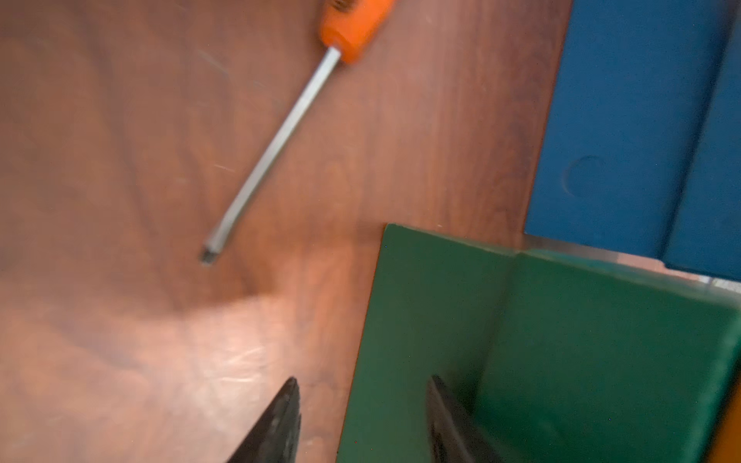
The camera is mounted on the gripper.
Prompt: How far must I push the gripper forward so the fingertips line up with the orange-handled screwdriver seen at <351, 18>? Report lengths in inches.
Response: 2.4 inches

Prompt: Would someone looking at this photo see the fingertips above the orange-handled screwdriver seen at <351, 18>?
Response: no

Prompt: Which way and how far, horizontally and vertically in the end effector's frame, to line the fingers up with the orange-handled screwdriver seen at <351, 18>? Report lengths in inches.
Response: left 0.2 inches, then up 4.4 inches

